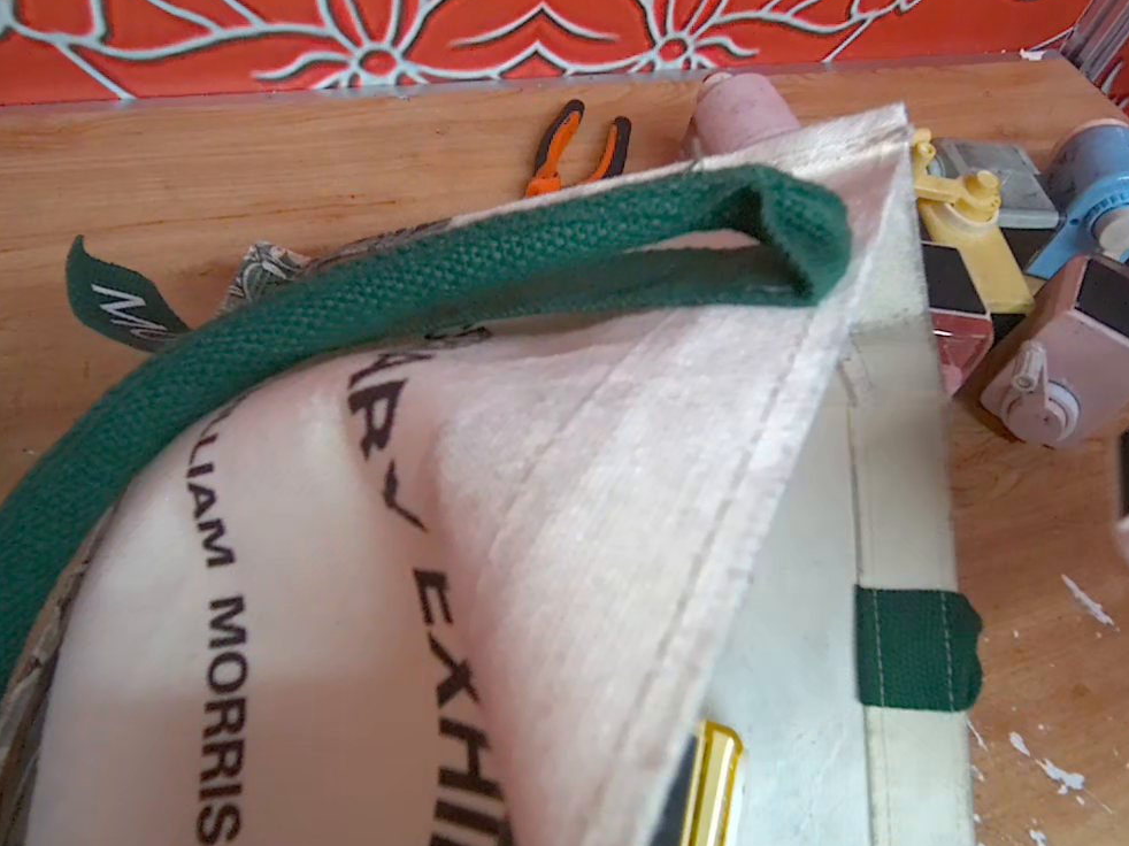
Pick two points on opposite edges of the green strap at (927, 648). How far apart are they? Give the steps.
Real size ≈ 3.5 cm
Edge pixels: (857, 648), (976, 648)
Size in pixels = 976 - 857 = 119 px
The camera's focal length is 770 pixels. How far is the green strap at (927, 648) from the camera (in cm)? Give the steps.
Distance from the camera = focal length * real size / size in pixels = 770 * 3.5 / 119 = 22.6 cm
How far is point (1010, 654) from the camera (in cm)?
35.3
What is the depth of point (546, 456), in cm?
10.7
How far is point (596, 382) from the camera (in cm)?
11.5
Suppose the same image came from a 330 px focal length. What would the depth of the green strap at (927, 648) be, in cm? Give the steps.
Distance from the camera = focal length * real size / size in pixels = 330 * 3.5 / 119 = 9.7 cm
